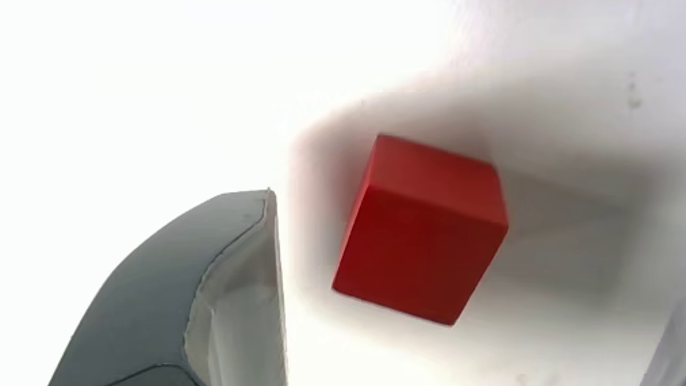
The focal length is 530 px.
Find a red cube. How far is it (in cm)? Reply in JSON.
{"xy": [422, 229], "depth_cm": 14.9}
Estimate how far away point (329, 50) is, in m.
0.165
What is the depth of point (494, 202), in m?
0.152
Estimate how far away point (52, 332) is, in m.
0.284
